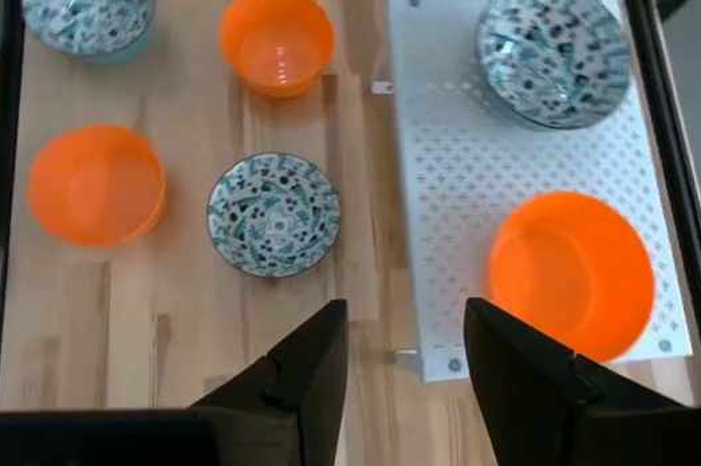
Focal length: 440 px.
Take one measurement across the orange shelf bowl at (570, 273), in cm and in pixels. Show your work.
Actual span ≈ 11.3 cm
Edge pixels: (501, 225), (652, 312)
Apparent span = √((652 − 501)² + (312 − 225)²) = 174 px
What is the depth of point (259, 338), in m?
0.434
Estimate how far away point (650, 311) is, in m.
0.285
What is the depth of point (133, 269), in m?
0.433
